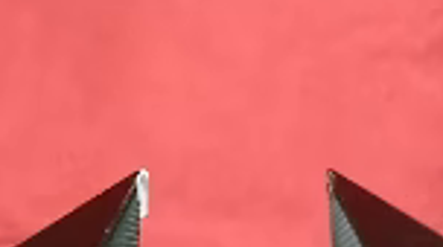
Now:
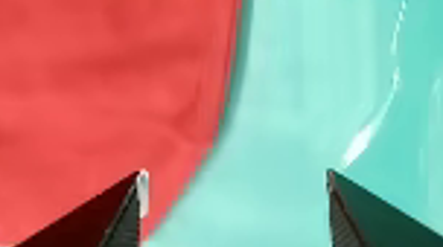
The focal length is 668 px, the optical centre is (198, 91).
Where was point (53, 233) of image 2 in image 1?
on the gripper
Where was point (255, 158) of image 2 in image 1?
out of view
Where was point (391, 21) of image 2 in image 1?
out of view
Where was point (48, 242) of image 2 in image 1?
on the gripper
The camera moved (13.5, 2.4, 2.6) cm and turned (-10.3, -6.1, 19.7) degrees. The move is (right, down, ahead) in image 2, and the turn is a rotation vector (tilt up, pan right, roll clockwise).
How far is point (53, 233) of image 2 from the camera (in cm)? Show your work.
Match in image 1: it moves with the camera, so can't triangulate
Depth by eye ≈ 12.7 cm
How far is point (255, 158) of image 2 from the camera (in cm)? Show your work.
Match in image 1: out of view, so can't triangulate
Depth by eye ≈ 29.4 cm
